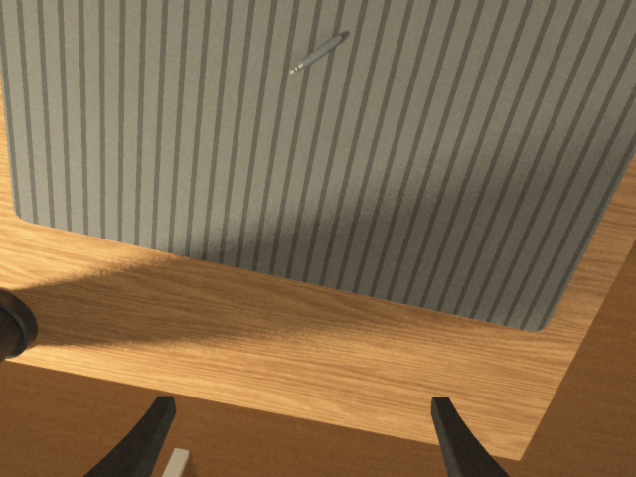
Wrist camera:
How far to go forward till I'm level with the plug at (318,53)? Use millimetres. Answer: about 288 mm
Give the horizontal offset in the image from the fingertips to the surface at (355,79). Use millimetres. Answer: right: 33 mm
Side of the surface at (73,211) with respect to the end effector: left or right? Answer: left
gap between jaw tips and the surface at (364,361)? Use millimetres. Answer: about 378 mm
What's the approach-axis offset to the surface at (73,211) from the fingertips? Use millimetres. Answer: about 320 mm
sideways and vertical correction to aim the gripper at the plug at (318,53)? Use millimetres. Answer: right: 1 mm, up: 120 mm
